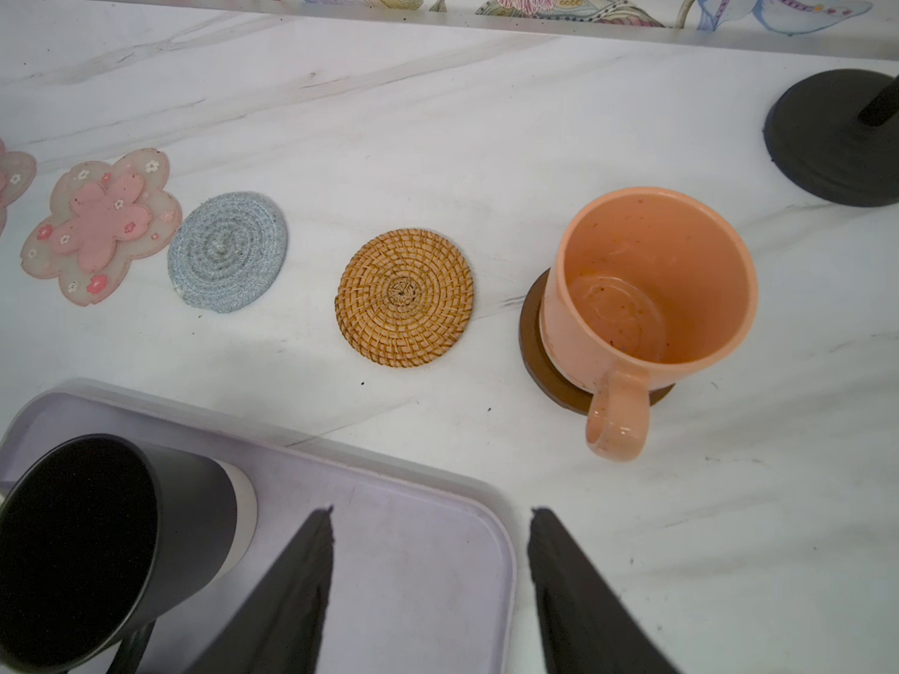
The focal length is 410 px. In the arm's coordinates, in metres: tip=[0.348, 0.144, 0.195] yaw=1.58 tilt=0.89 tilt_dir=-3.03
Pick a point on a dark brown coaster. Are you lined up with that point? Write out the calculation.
Dark brown coaster: pixel (537, 363)
Going straight down, the gripper lands at: (464, 517)
Offset right in the image ~ 0.052 m
Offset up in the image ~ 0.090 m
Image right, in the arm's axes = (cos(yaw), sin(yaw)) = (cos(1.58), sin(1.58)) = (-0.009, 1.000)
Image up, in the arm's axes = (-sin(yaw), cos(yaw)) = (-1.000, -0.009)
Move = offset right * image right + offset up * image up = 0.052 * (-0.009, 1.000) + 0.090 * (-1.000, -0.009) = (-0.090, 0.051) m
Target = tip + move = (0.348, 0.144) + (-0.090, 0.051) = (0.258, 0.195) m
Length of the move = sqrt((-0.090)**2 + 0.051**2) = 0.103 m
Lined up (within 0.02 m)? 0.103 >= 0.02, so no
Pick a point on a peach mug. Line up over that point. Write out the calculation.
Peach mug: pixel (654, 282)
Going straight down, the gripper lands at: (464, 517)
Offset right in the image ~ 0.125 m
Offset up in the image ~ 0.128 m
Image right, in the arm's axes = (cos(yaw), sin(yaw)) = (cos(1.58), sin(1.58)) = (-0.009, 1.000)
Image up, in the arm's axes = (-sin(yaw), cos(yaw)) = (-1.000, -0.009)
Move = offset right * image right + offset up * image up = 0.125 * (-0.009, 1.000) + 0.128 * (-1.000, -0.009) = (-0.129, 0.124) m
Target = tip + move = (0.348, 0.144) + (-0.129, 0.124) = (0.219, 0.268) m
Length of the move = sqrt((-0.129)**2 + 0.124**2) = 0.179 m
Lined up to begin with (within 0.02 m)? 0.179 >= 0.02, so no
